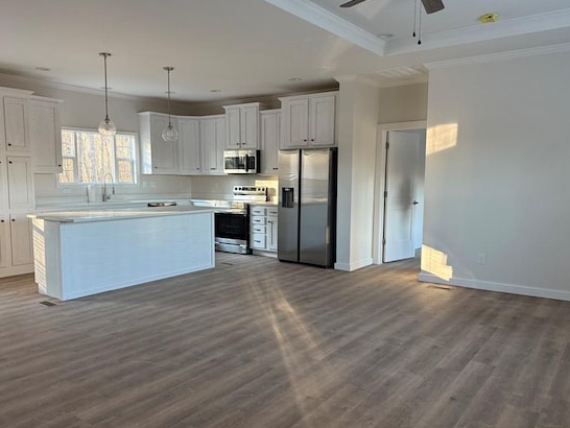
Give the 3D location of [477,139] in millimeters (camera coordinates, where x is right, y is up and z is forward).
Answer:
(2336, 905, 5436)

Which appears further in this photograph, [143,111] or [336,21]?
[143,111]

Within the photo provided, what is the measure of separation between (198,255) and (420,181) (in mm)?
4269

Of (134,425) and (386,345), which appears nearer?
(134,425)

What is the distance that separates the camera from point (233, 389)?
9.43 ft

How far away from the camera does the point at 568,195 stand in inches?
194

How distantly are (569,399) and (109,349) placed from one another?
3312 millimetres

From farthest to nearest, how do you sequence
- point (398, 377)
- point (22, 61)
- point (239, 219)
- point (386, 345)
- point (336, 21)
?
point (239, 219), point (22, 61), point (336, 21), point (386, 345), point (398, 377)

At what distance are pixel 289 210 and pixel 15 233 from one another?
13.1 ft

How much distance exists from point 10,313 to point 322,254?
408 cm

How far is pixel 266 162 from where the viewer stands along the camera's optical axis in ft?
25.7

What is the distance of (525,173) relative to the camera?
515cm

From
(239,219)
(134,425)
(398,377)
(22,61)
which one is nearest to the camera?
(134,425)

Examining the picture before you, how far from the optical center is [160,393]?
2816 millimetres

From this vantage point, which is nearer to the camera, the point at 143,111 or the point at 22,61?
the point at 22,61

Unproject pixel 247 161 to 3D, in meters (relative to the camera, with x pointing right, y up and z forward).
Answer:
(-0.67, 0.94, 7.88)

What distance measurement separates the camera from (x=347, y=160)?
644cm

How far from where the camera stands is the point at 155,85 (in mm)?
6997

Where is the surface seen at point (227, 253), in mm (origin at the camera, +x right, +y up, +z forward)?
(-1064, -718, 8023)

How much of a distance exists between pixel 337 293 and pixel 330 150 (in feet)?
7.41

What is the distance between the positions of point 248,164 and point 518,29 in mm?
4607

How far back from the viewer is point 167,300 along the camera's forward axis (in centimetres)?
491

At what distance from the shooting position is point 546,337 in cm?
388
